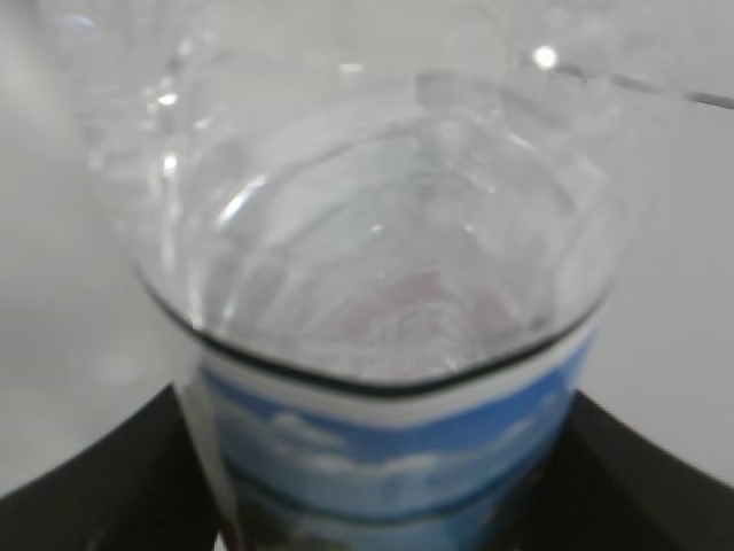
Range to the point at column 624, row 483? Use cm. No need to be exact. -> I'd estimate 7 centimetres.
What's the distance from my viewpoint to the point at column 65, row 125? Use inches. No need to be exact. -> Estimated at 8 inches.
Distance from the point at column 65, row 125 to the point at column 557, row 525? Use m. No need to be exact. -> Around 0.20 metres, point to point.
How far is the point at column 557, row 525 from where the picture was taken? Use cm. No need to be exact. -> About 8 centimetres from the camera.
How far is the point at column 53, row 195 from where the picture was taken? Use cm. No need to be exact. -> Roughly 20 centimetres.
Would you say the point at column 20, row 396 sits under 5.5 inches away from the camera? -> no
